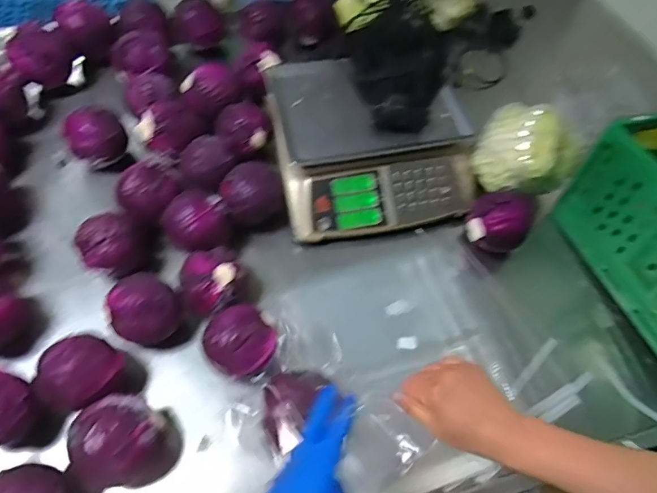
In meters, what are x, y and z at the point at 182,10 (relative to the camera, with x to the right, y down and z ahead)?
(-0.280, -0.455, 0.855)

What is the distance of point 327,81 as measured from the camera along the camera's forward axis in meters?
0.738

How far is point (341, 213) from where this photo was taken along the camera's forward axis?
0.703m

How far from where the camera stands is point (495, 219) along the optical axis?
650mm

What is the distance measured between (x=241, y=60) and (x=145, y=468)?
65.6cm

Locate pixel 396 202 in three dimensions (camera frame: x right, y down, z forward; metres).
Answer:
(0.108, -0.070, 0.707)

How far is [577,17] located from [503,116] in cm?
31.8

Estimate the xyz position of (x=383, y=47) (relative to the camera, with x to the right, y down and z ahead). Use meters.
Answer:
(0.090, -0.328, 0.731)

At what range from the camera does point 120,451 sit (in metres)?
0.482

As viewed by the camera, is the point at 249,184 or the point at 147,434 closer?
the point at 147,434

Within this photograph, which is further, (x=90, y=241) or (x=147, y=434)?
(x=90, y=241)

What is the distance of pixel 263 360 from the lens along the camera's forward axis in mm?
574

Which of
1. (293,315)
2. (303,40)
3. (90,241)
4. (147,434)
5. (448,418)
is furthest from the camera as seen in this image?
(303,40)

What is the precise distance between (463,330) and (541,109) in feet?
1.074

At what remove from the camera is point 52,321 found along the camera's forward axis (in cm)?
64.8

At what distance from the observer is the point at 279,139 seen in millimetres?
710

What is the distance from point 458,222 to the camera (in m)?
0.722

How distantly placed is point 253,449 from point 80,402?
0.727 feet

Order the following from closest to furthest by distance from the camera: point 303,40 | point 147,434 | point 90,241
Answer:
point 147,434, point 90,241, point 303,40

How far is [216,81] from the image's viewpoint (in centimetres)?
76.1

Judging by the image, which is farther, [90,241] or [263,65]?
[263,65]

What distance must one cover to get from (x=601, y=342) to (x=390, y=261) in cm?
34.9

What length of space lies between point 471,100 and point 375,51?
408 millimetres
